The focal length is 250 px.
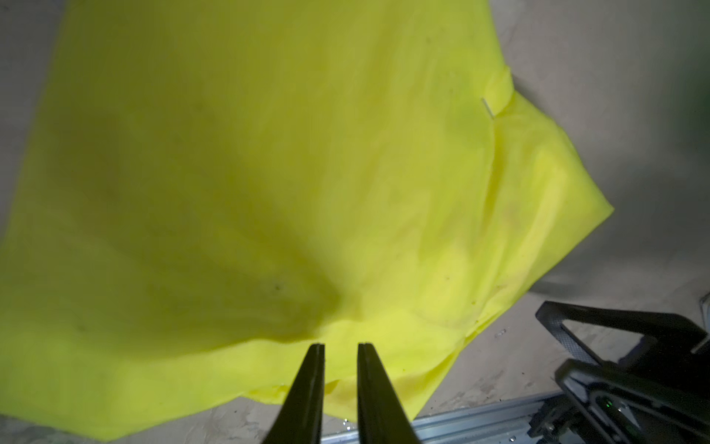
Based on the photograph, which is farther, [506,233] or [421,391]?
[421,391]

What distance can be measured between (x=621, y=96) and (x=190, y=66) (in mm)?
209

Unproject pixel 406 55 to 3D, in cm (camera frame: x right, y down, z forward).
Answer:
(2.1, -5.4, 8.9)

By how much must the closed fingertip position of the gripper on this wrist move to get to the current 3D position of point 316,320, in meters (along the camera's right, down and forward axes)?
(-0.017, 0.000, 0.035)

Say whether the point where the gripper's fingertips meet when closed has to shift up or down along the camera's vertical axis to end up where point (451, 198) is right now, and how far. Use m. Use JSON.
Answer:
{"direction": "up", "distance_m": 0.059}

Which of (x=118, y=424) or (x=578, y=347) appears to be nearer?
(x=118, y=424)

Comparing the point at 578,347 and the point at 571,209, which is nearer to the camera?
the point at 571,209

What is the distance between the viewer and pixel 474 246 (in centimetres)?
12.8

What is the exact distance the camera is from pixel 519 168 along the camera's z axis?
12.2 centimetres

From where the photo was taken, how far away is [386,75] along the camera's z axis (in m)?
0.090

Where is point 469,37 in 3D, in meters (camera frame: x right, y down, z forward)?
(0.047, -0.064, 0.095)

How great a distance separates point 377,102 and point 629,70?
0.145 meters

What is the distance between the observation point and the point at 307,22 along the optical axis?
8.0cm

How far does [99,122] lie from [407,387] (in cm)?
21.3

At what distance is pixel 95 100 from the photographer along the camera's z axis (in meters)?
0.079

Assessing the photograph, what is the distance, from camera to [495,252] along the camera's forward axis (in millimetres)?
134

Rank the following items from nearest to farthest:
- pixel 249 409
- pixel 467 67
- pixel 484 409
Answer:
pixel 467 67, pixel 249 409, pixel 484 409

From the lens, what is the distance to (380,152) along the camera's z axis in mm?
100

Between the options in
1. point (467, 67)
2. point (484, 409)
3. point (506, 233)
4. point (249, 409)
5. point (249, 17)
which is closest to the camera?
point (249, 17)

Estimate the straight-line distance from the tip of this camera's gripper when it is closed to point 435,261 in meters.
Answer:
0.061

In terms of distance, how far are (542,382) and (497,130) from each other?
0.328m

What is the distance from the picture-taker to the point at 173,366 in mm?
112

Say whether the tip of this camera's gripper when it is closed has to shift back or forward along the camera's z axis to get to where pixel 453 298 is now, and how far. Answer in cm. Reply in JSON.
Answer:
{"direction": "forward", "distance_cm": 4.2}

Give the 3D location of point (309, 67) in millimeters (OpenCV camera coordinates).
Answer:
(-13, -48, 85)

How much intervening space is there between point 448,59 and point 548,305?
189 millimetres

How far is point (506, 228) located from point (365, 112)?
3.77 inches

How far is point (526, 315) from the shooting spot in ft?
0.698
